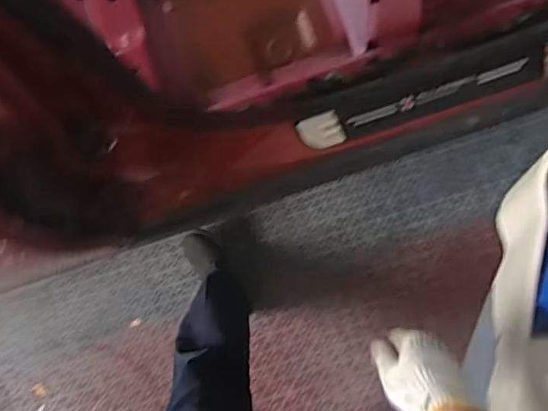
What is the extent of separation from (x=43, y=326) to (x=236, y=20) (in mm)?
968

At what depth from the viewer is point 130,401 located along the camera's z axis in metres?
1.434

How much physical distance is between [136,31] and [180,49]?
9.7cm

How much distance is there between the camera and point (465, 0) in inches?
45.14

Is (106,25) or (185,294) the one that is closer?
(106,25)

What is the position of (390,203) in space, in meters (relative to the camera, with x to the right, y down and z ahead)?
(0.299, -0.002, 1.522)

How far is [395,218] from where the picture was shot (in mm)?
1522

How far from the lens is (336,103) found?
1022 mm

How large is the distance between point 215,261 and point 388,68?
2.090 ft

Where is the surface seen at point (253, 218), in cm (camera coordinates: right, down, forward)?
(-6.3, 3.7, 148.8)

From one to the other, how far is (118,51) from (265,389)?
3.134 ft

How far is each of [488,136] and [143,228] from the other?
36.98 inches

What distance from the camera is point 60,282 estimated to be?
1.446 metres

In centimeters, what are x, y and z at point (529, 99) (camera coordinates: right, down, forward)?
(47.7, -20.0, 115.3)

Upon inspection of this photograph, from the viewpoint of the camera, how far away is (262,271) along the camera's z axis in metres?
1.489

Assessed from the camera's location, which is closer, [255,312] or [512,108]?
[512,108]

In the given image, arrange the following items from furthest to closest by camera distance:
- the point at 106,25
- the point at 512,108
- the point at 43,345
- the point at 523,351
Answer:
the point at 43,345 → the point at 512,108 → the point at 106,25 → the point at 523,351

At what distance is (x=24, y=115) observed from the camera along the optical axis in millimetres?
386

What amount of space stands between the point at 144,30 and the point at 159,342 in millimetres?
841

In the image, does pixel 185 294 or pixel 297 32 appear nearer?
pixel 297 32

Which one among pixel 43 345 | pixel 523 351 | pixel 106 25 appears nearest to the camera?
pixel 523 351

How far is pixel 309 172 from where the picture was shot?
106.7 cm

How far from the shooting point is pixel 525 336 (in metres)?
0.774
